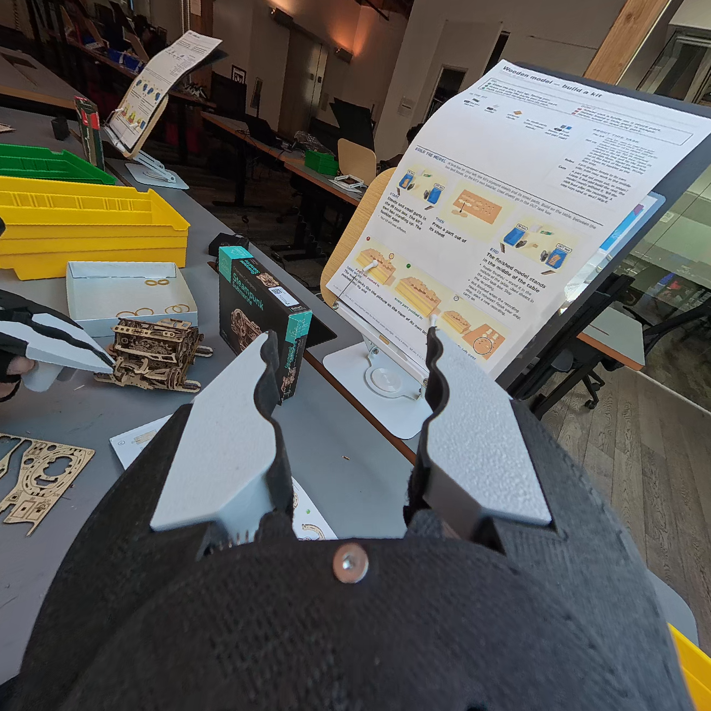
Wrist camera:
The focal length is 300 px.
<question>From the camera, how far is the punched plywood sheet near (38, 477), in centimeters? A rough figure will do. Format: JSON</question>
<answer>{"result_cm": 31}</answer>
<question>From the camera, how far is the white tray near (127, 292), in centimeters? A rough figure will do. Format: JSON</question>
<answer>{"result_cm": 56}</answer>
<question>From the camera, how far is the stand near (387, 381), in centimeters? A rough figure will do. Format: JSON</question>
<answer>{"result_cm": 58}</answer>
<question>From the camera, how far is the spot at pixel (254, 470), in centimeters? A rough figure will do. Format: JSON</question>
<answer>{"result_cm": 7}</answer>
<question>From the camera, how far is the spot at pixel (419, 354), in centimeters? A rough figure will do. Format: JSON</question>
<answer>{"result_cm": 42}</answer>
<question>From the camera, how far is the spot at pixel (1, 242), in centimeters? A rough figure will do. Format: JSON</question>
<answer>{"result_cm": 46}</answer>
